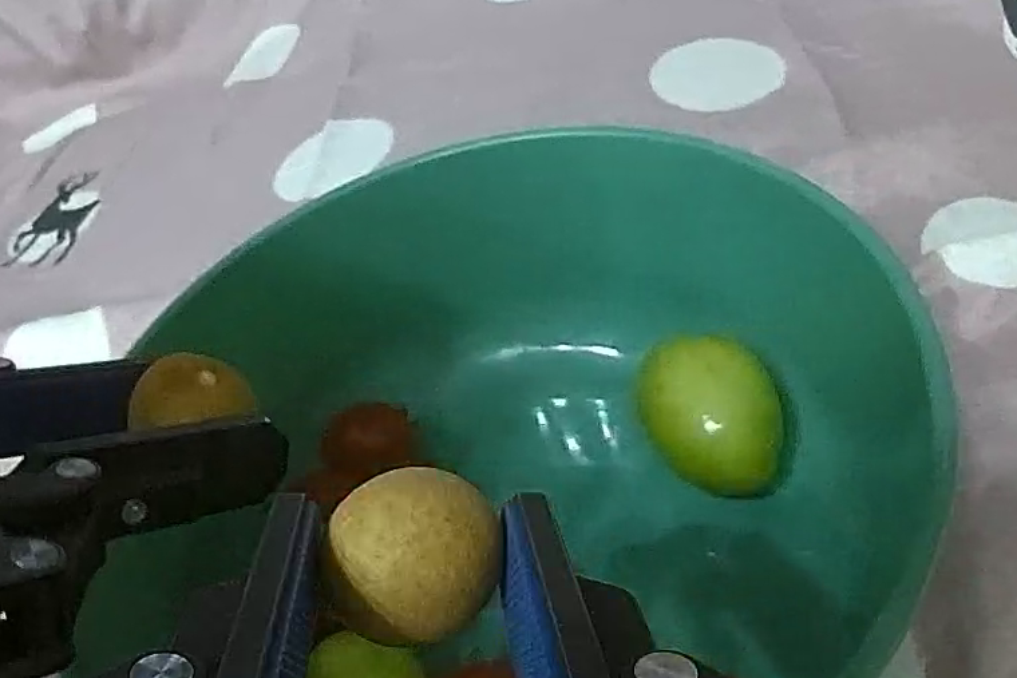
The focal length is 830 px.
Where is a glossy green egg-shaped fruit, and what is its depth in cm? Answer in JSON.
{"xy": [711, 415], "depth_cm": 20.3}
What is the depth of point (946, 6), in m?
0.355
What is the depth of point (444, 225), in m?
0.259
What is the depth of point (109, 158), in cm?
55.2
